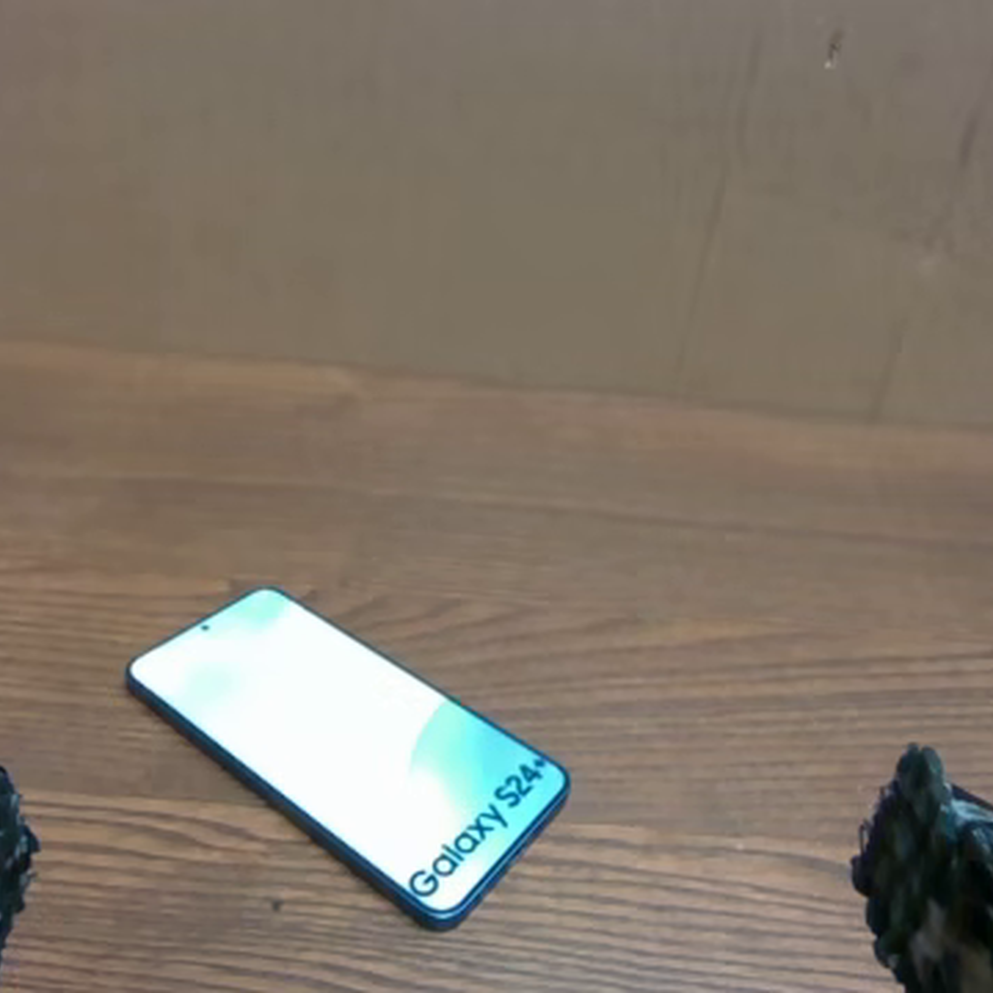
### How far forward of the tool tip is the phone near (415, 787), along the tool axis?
About 16.0 centimeters

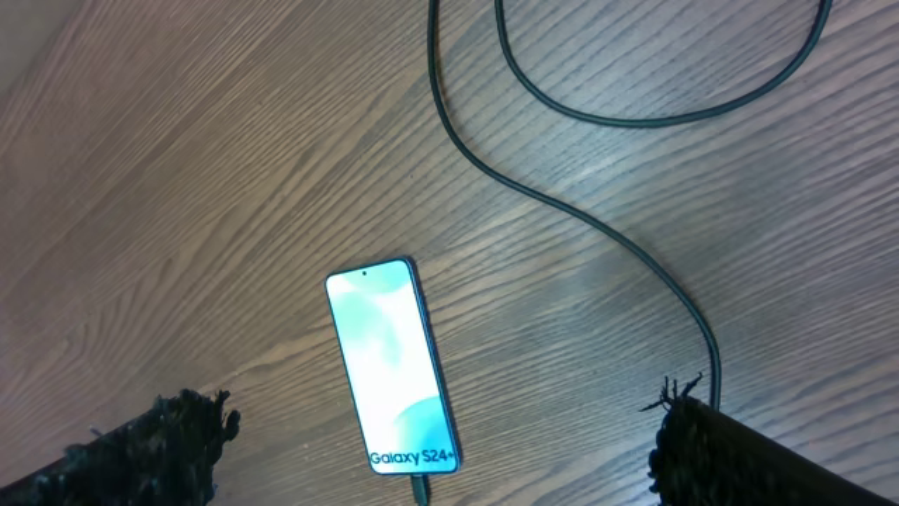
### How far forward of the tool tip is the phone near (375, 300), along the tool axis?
About 21.8 centimeters

